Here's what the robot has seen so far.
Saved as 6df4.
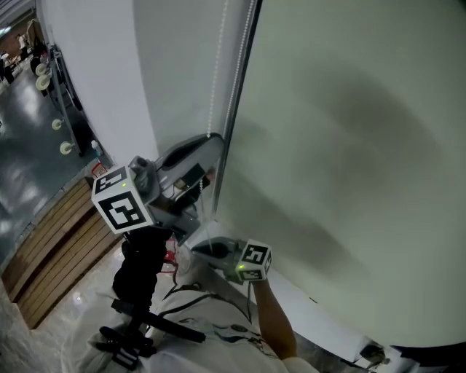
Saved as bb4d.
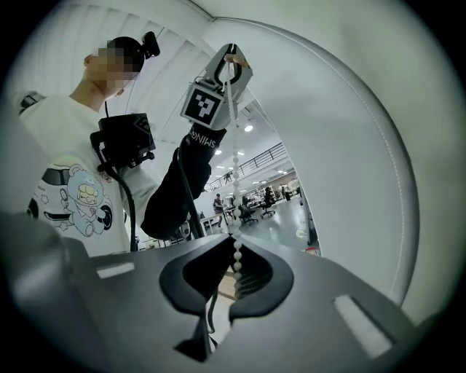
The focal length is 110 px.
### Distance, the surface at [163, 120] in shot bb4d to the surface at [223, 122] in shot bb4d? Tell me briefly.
Looks like 204.6 cm.

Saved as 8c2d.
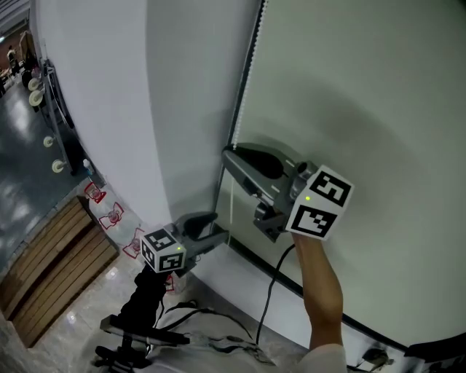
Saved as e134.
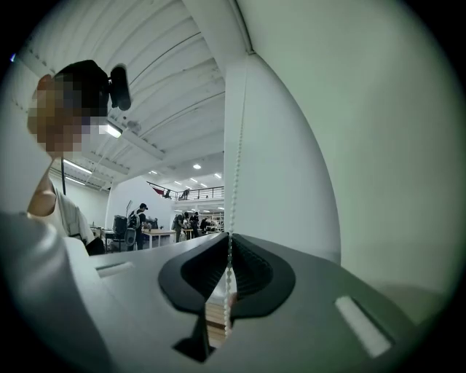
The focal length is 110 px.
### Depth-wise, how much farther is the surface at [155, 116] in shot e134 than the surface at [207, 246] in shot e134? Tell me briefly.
I'd say 117.9 cm.

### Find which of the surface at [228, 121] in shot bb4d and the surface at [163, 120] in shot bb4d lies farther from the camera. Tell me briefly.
That would be the surface at [163, 120] in shot bb4d.

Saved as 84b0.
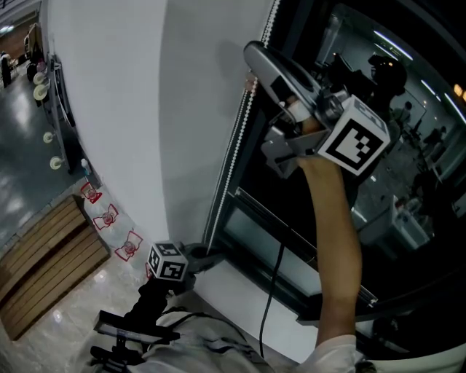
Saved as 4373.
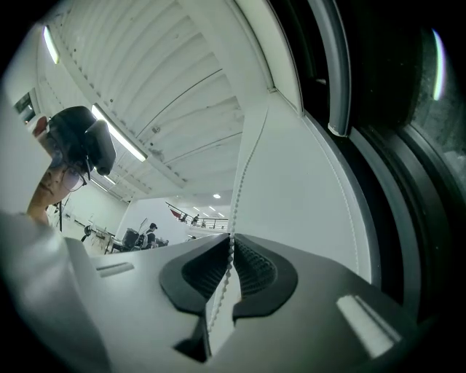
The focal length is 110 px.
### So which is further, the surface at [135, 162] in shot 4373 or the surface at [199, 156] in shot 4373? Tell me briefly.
It's the surface at [135, 162] in shot 4373.

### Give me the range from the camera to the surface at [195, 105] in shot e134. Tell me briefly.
Its depth is about 120.2 cm.

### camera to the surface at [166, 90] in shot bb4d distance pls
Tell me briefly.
108.5 cm, roughly.

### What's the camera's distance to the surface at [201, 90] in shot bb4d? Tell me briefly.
Estimated at 12.9 cm.

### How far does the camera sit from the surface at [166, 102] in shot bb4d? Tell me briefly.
Depth: 126.1 cm.

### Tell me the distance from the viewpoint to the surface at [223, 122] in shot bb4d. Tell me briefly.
That's 16.7 cm.

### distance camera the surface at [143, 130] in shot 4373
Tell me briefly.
Roughly 132.5 cm.

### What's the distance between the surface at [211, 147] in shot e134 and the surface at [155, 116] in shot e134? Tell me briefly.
It's about 101.1 cm.

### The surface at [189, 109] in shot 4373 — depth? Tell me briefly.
That's 107.5 cm.

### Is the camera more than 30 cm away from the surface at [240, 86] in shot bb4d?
No.

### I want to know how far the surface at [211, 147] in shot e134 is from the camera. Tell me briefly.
It's 181.1 cm away.

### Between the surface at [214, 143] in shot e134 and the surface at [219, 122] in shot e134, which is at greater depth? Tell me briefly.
The surface at [214, 143] in shot e134 lies farther out.

